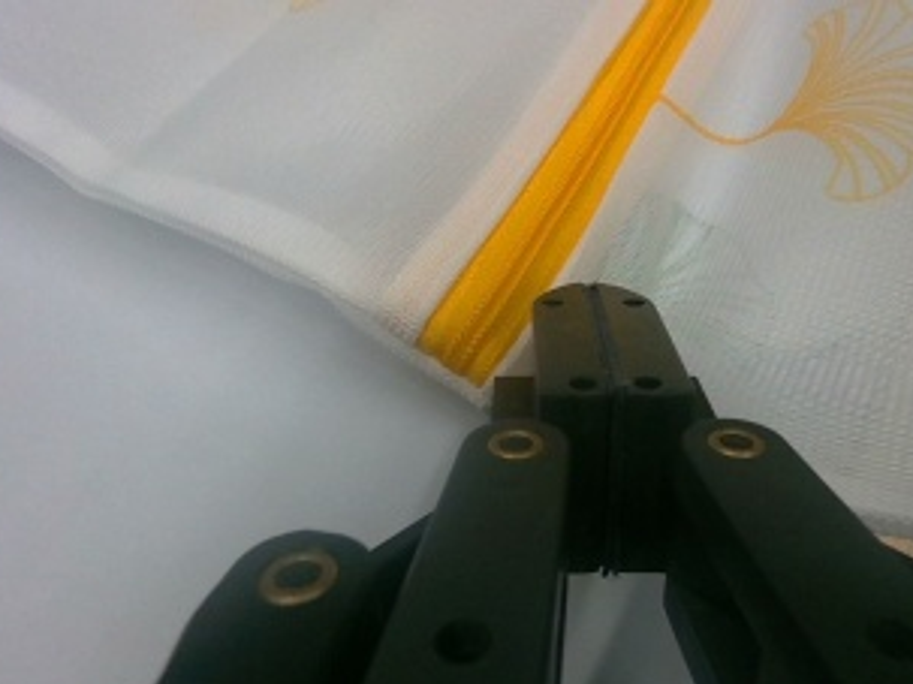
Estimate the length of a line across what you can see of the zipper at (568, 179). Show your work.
Real size ≈ 1.3 cm
Edges: (540, 159), (600, 201)
Size in the image = √((600 − 540)² + (201 − 159)²) = 73 px
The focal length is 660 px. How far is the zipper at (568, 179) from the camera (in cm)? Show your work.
Depth = focal length × real size ÷ size in the image = 660 × 1.3 ÷ 73 = 11.8 cm
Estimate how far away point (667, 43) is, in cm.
13.9
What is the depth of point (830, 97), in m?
0.129
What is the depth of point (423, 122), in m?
0.125
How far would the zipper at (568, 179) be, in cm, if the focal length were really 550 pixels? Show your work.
Depth = focal length × real size ÷ size in the image = 550 × 1.3 ÷ 73 = 9.8 cm
